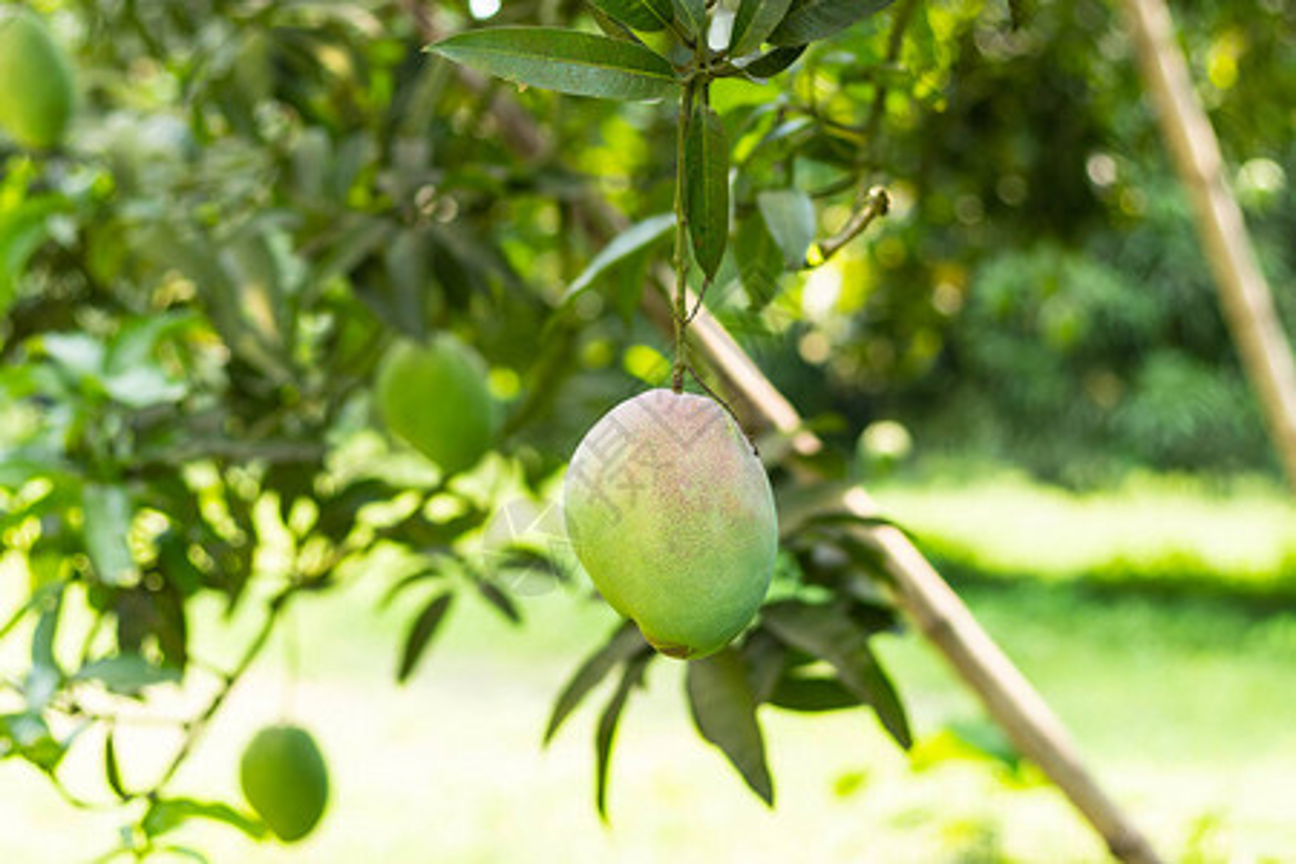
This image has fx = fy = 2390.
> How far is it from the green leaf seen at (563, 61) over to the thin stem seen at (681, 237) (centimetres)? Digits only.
9.6
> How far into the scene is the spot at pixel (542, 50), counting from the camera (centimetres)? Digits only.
102.9
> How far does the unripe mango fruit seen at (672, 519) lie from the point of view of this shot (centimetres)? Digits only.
100.8
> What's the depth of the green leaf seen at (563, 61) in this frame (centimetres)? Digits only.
103.3
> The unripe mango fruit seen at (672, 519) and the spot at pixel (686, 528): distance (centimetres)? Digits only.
0.7
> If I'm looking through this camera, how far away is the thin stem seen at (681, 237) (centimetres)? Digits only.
100.8
